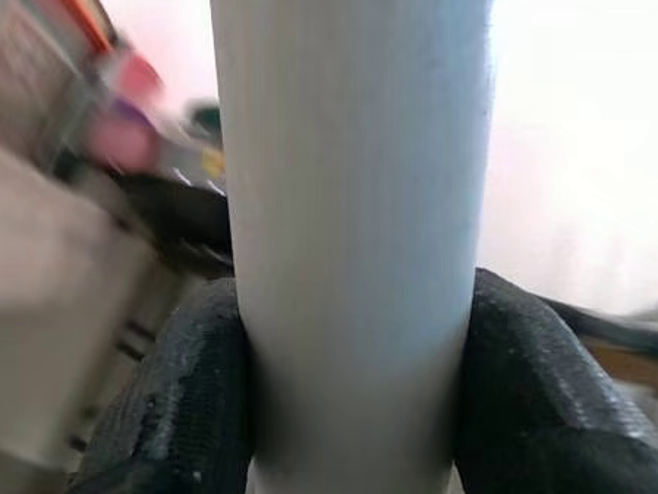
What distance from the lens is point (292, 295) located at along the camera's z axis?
2.74 inches

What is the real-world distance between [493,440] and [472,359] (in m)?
0.011

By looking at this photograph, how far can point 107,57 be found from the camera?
3.267ft

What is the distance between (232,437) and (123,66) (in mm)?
1106

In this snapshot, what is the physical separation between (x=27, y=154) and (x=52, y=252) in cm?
19.1

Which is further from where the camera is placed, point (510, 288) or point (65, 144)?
point (65, 144)

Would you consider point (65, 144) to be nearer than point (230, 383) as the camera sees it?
No

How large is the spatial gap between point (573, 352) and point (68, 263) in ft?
3.739

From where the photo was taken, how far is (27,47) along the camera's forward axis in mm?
825

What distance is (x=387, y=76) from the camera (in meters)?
0.060

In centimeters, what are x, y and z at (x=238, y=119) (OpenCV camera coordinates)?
(-1.0, -1.4, 6.7)

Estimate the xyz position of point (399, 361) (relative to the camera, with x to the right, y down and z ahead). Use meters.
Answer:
(0.008, 0.014, 0.073)

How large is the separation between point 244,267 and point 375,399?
2.3cm

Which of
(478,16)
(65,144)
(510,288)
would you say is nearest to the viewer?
(478,16)

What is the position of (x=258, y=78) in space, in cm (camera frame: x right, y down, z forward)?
(-0.7, -1.8, 6.2)

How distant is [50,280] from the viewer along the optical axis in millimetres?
1051

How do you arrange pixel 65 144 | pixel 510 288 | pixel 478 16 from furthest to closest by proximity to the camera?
pixel 65 144 → pixel 510 288 → pixel 478 16

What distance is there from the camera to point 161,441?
0.063m

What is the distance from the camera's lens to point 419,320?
0.233ft

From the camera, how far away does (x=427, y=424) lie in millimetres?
80

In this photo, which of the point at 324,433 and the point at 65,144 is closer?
the point at 324,433

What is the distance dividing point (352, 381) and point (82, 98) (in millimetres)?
1045

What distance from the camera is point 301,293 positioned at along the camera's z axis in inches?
2.72
